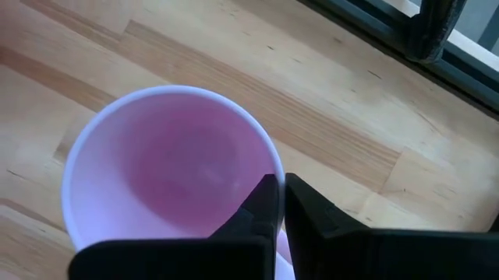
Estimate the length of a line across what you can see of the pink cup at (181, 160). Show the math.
Actual span: about 8.0 cm
Opposite edges: (64, 173), (276, 151)
Apparent span = sqrt((276 - 64)^2 + (173 - 151)^2) = 213 px
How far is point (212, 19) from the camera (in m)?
0.18
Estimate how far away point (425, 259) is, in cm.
3.5
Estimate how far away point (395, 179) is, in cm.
20.0
